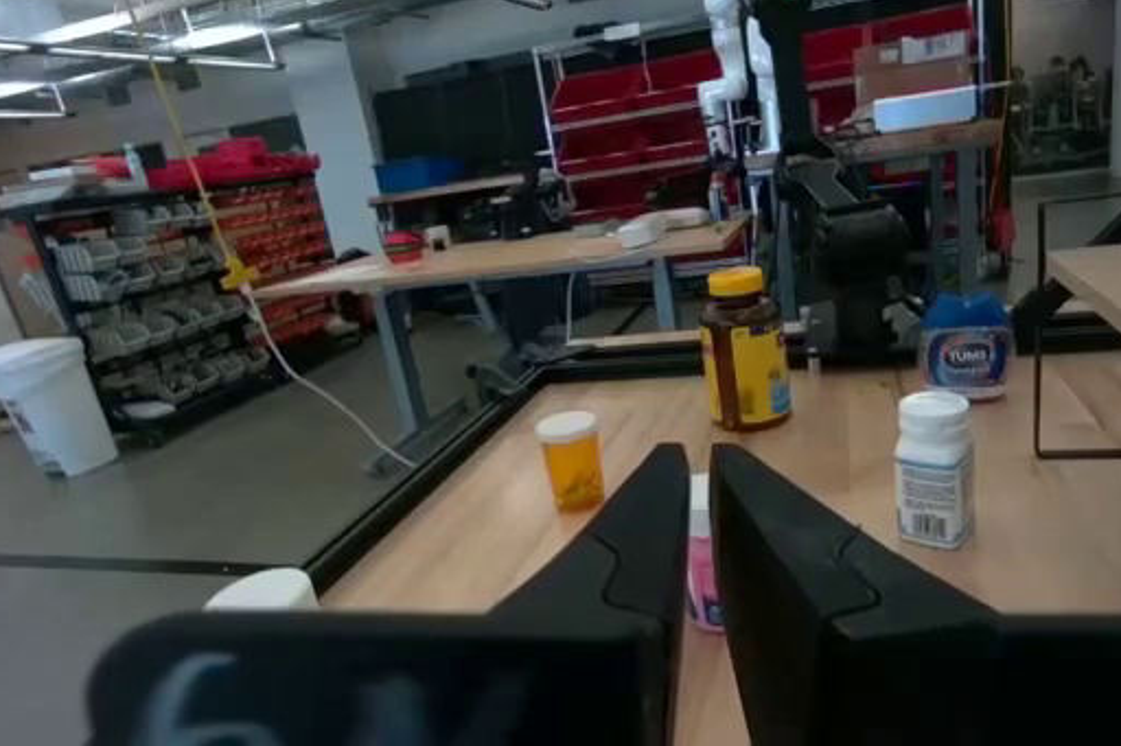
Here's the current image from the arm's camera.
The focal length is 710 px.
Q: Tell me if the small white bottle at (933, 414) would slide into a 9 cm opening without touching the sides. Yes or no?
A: Yes.
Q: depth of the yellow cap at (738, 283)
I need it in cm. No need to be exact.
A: 62 cm.
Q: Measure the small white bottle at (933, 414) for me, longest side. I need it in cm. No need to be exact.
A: 9 cm.
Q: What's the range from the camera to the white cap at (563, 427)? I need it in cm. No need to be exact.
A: 52 cm.
